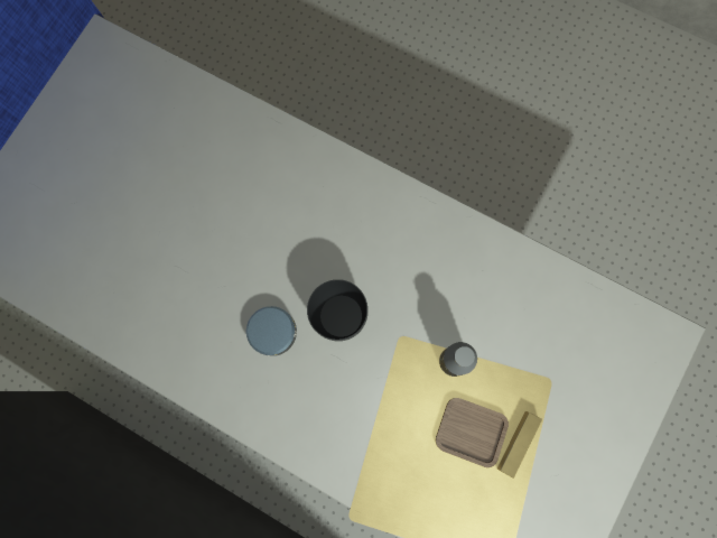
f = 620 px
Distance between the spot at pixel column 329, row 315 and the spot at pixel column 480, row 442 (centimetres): 33.5 centimeters
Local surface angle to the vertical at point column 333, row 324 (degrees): 90°
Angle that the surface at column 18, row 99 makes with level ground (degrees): 90°
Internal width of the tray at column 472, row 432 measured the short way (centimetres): 7.8 centimeters
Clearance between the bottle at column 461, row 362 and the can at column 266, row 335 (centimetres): 25.4 centimeters
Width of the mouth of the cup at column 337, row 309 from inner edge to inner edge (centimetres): 9.7 centimeters
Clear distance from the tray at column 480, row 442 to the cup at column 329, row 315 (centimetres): 19.2 centimeters
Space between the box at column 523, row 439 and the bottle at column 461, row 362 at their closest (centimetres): 11.9 centimeters
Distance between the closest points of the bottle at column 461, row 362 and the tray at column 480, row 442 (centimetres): 3.6 centimeters
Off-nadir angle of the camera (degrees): 11°
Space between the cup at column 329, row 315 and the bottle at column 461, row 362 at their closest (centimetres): 13.7 centimeters
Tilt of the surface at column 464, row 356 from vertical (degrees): 90°
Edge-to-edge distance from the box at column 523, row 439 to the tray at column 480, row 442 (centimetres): 0.7 centimeters
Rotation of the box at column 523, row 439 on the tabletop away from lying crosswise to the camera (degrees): 61°
